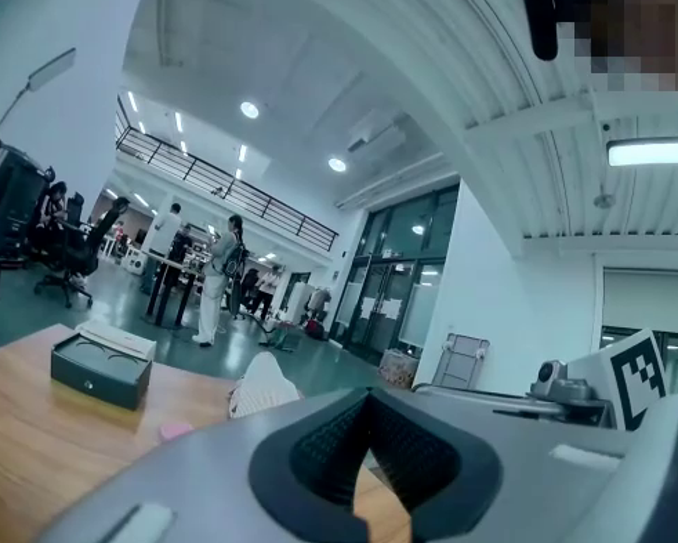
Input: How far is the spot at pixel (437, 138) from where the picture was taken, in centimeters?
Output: Its depth is about 135.9 cm.
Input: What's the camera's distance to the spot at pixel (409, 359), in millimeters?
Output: 3063 mm, roughly.
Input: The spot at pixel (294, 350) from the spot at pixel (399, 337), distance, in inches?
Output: It's about 79.3 in.
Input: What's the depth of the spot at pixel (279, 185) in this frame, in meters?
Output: Looks like 6.306 m.
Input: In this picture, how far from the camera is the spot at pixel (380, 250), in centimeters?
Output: 535.6 cm.
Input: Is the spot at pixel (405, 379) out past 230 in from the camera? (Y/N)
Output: N
